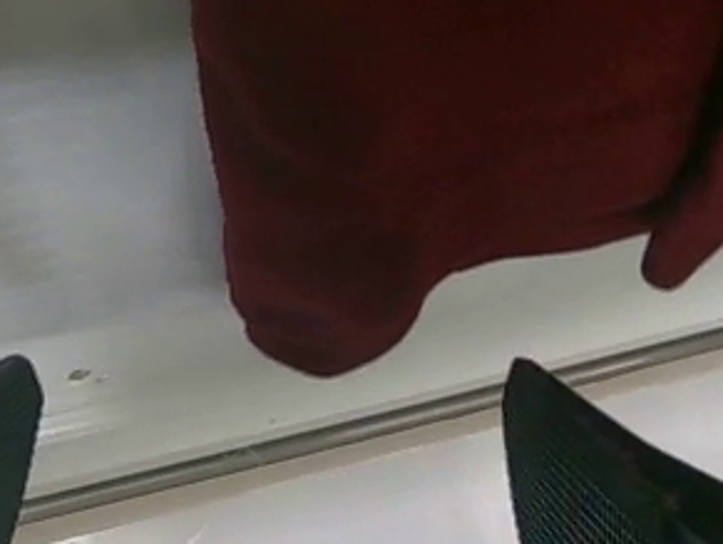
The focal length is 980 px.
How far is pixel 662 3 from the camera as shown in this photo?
0.136 m

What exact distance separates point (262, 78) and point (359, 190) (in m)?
0.028

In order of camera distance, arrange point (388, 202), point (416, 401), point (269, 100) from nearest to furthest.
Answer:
point (269, 100) < point (388, 202) < point (416, 401)

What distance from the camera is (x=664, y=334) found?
0.241 meters

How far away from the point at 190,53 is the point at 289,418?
10.9cm

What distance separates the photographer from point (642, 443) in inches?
4.32

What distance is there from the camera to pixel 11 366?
13.7cm

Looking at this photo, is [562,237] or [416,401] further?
[416,401]

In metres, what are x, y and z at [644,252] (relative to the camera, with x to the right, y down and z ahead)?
(0.054, -0.004, 0.191)

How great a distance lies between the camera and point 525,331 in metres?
0.217

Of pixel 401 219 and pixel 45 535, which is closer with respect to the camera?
pixel 401 219

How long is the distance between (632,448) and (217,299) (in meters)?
0.086

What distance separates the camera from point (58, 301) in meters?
0.160

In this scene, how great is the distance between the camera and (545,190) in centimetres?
16.0

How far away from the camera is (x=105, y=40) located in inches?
4.79

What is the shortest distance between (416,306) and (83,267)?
0.192 feet

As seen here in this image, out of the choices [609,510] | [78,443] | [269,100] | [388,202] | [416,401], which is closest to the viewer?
[609,510]

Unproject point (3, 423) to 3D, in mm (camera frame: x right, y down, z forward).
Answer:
(-49, 21, 130)

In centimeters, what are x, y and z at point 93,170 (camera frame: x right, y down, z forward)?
(-3.9, -1.5, 13.9)

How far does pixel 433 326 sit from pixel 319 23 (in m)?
0.096

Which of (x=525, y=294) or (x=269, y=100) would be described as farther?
(x=525, y=294)

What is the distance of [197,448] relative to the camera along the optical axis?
21.5 centimetres

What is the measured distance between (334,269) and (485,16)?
49 millimetres
